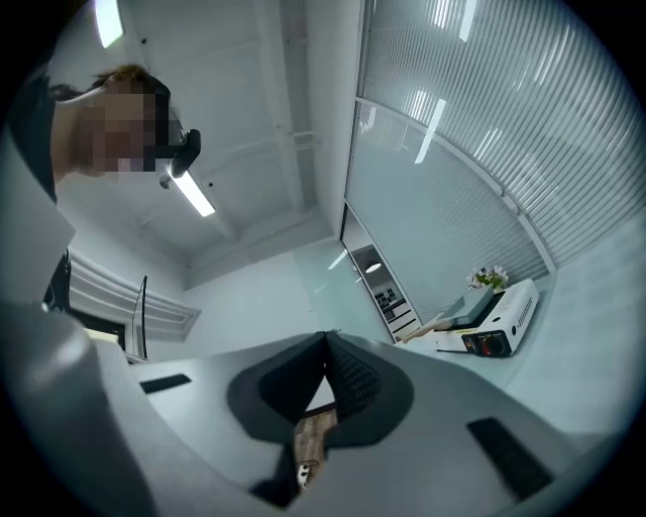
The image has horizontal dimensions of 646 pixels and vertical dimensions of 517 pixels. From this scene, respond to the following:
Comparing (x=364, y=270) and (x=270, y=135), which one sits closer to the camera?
(x=270, y=135)

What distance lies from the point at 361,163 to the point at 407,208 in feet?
2.12

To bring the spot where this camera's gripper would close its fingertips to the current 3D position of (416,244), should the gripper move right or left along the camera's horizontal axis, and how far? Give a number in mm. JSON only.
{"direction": "right", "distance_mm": 672}

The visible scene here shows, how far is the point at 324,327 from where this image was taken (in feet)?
7.02

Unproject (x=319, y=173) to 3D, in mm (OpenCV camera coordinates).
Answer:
(-107, -1436, 2419)

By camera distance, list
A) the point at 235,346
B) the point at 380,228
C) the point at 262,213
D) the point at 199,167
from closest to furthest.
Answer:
the point at 380,228 < the point at 199,167 < the point at 235,346 < the point at 262,213

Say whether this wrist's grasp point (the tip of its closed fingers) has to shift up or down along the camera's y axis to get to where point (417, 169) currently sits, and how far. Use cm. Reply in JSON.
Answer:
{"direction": "up", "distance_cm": 57.9}

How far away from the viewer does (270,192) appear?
2.68 m

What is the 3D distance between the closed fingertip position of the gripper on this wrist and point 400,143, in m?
1.13

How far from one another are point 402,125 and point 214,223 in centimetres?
296.1

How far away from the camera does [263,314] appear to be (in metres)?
2.23

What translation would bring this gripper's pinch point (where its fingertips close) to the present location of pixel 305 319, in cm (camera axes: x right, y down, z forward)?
(-30.1, 89.7, 208.9)

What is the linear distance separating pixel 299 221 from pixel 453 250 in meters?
2.91

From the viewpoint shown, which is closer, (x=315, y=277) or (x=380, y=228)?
(x=380, y=228)

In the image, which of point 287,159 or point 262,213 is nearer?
point 287,159

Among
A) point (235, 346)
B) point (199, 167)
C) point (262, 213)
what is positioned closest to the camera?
point (199, 167)

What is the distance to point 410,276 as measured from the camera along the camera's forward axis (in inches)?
47.43

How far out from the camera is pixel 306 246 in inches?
106.53

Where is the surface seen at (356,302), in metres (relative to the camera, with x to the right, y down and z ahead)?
(0.485, 0.712, 2.297)

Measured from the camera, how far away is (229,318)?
2.21m

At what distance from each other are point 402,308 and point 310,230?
2592 millimetres

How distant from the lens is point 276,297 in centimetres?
234.0

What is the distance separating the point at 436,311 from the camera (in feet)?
3.27

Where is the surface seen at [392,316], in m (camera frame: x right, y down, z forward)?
(1.401, 1.261, 2.950)

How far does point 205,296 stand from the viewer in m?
2.36

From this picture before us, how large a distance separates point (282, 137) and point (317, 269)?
207.6 centimetres

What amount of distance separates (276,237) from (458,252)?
9.826 feet
